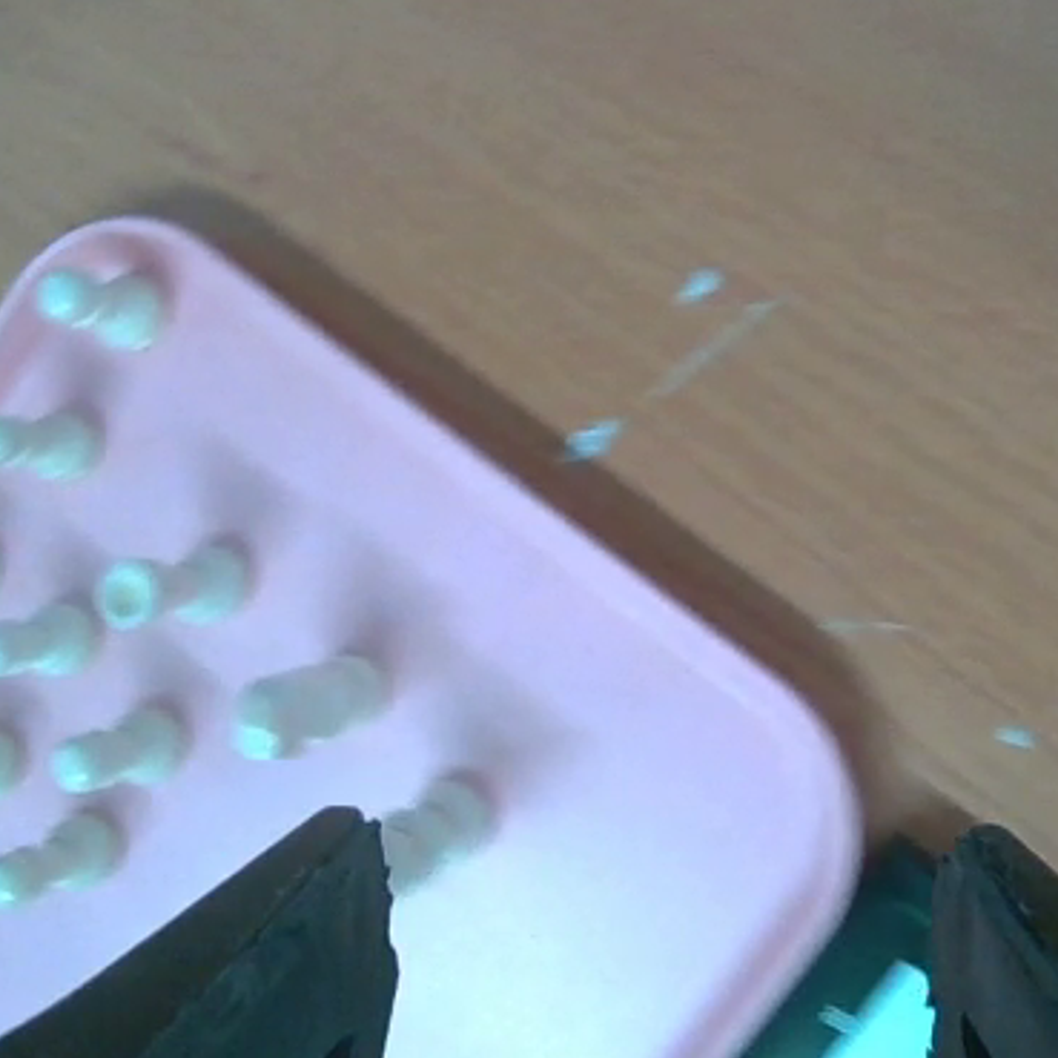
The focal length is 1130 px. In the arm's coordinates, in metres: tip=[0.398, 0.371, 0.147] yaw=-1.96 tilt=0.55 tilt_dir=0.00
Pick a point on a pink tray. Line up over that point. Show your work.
Pink tray: at (594, 959)
Going straight down, the gripper lands at: (817, 702)
Error right in the picture ≈ -0.046 m
Error up in the picture ≈ -0.054 m
Picture right, in the arm's axes = (cos(yaw), sin(yaw)) = (cos(-1.96), sin(-1.96)) = (-0.379, -0.925)
Picture up, in the arm's axes = (-sin(yaw), cos(yaw)) = (0.925, -0.379)
Move = error right · picture right + error up · picture up = -0.046 · (-0.379, -0.925) + (-0.054) · (0.925, -0.379) = (-0.033, 0.063) m
Target = tip + move = (0.398, 0.371) + (-0.033, 0.063) = (0.365, 0.434) m
Length of the move = √((-0.033)² + 0.063²) = 0.071 m
Lined up already (within 0.02 m)? 0.071 ≥ 0.02, so no
